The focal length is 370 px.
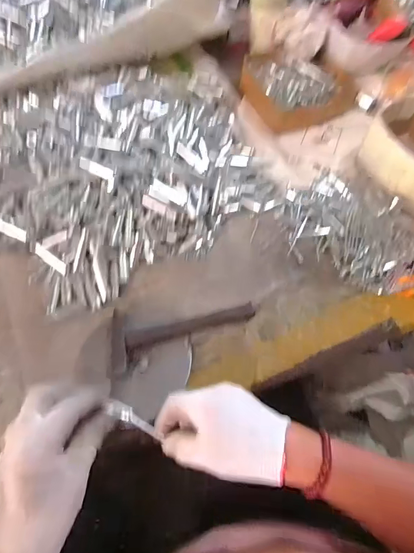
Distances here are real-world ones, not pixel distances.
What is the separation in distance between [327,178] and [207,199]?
8.05 inches

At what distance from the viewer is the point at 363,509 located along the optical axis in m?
0.380

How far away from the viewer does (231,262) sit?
0.516 m

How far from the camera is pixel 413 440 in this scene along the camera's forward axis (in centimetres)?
70.1

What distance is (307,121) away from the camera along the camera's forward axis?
0.643 m

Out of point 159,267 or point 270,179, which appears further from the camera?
point 270,179

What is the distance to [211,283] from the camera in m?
0.507

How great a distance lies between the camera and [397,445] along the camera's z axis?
725 millimetres

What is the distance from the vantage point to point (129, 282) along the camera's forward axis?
50.3cm

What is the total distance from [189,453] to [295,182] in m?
0.410

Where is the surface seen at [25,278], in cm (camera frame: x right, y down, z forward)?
(-23.3, -0.2, 50.2)

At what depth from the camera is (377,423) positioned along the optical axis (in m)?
0.776

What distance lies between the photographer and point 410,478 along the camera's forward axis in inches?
14.16

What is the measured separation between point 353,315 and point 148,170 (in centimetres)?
33.5

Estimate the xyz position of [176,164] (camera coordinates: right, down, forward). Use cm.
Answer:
(-4.1, -15.8, 50.2)

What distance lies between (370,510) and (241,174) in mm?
444

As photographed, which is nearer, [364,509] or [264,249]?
[364,509]

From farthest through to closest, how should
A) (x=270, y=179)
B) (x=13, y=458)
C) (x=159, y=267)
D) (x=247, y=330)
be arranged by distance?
(x=270, y=179)
(x=159, y=267)
(x=247, y=330)
(x=13, y=458)

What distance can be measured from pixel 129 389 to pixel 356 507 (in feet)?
0.866

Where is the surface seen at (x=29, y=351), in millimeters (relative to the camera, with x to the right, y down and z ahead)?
(-206, 84, 461)

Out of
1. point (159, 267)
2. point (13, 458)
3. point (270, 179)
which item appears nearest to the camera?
point (13, 458)

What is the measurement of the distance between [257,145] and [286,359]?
362 mm
